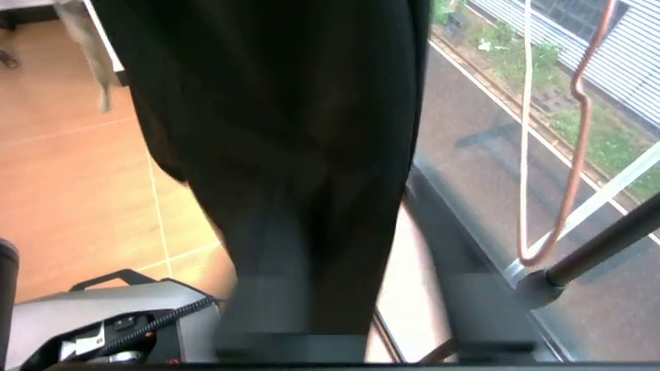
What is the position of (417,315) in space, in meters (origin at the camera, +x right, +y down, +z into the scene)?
(0.286, 0.421, 1.090)

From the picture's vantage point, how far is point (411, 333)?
1.056 metres

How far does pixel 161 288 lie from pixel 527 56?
3.713ft

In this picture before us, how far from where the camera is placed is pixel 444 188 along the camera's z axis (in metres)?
1.359

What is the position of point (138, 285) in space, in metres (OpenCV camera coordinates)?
(-0.504, 0.262, 0.876)

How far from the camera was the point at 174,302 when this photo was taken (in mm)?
863

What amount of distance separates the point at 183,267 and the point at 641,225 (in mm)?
1147

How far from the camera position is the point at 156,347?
79.3cm

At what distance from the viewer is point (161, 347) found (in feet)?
2.607

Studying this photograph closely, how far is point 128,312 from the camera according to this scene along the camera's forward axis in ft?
2.705

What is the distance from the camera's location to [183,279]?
3.567 feet

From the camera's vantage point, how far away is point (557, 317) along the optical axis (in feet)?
3.538

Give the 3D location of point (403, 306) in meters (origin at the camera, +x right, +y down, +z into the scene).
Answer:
(0.246, 0.397, 1.107)

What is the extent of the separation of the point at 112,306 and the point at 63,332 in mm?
108

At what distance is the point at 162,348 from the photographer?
795mm
